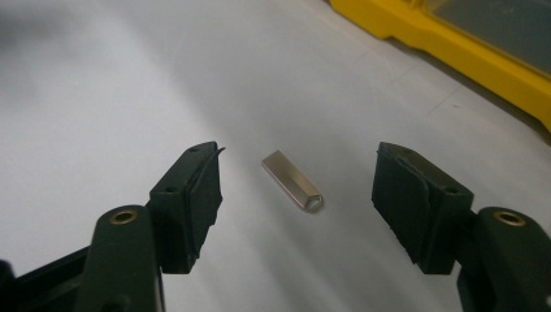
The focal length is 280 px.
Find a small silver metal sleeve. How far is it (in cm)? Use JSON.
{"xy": [293, 180], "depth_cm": 14.6}
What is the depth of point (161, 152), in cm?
16.0
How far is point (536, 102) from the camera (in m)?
0.150
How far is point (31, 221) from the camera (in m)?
0.140
